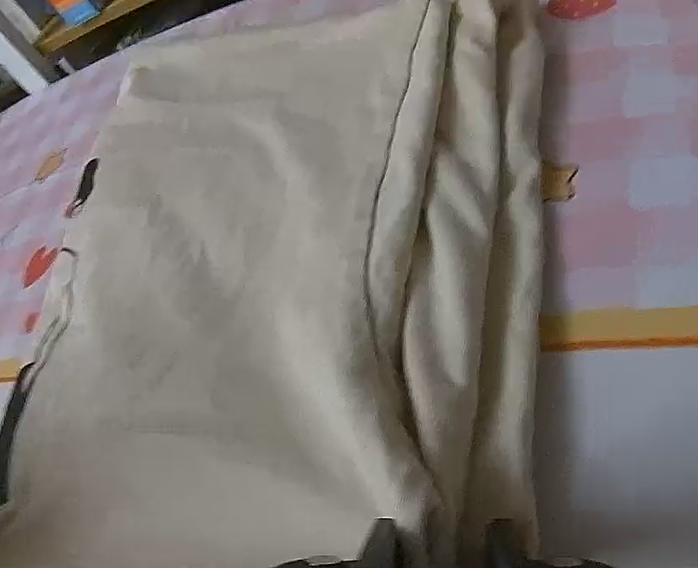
I'm checking: the spot at (475, 491) further than 400mm from the camera? Reply YES or NO. -> NO
Give the pixel coordinates of the cream garment. -> (240, 295)
